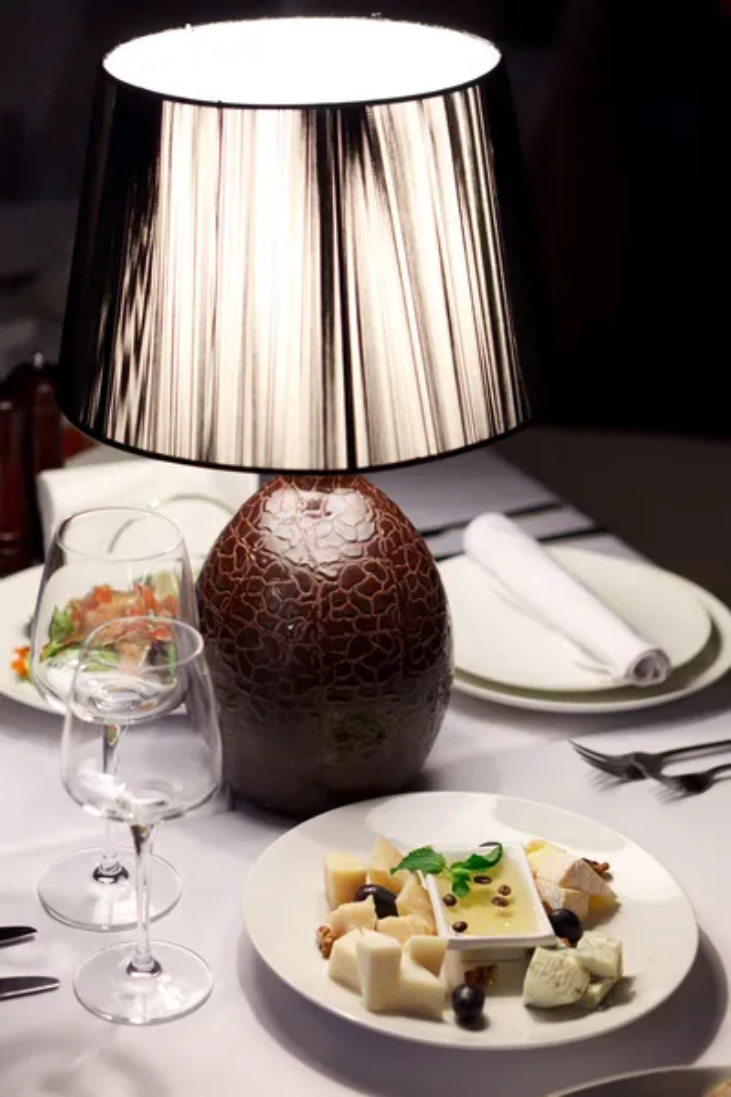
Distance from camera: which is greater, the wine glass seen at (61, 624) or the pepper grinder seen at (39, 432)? the pepper grinder
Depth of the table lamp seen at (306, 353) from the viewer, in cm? 140.9 cm
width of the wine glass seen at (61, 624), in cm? 9.9 cm
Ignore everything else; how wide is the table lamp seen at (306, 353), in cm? 26.6 cm
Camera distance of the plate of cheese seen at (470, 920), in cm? 141.9 cm
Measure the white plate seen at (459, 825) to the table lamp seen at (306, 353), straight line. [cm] 32.4 cm
